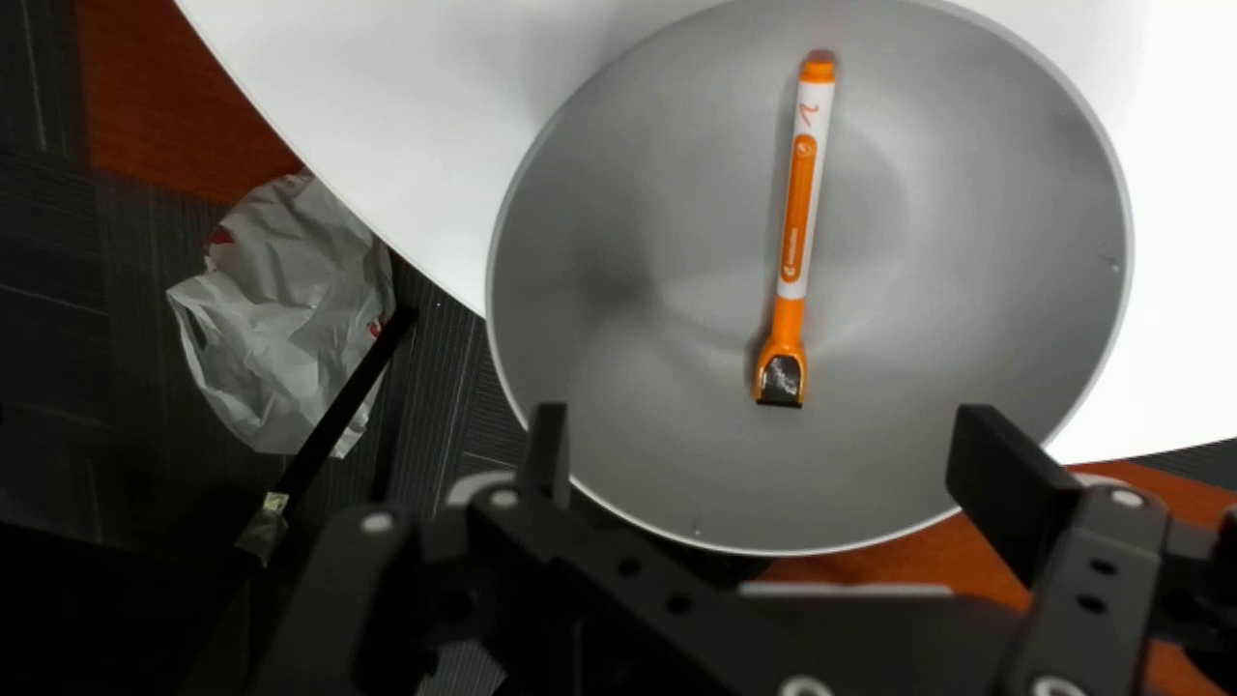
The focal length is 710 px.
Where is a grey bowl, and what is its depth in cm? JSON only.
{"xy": [972, 249], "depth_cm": 23.4}
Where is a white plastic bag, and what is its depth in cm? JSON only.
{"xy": [285, 307], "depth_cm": 87.5}
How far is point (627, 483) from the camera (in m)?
0.241
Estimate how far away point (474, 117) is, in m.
0.236
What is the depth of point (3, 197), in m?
1.070
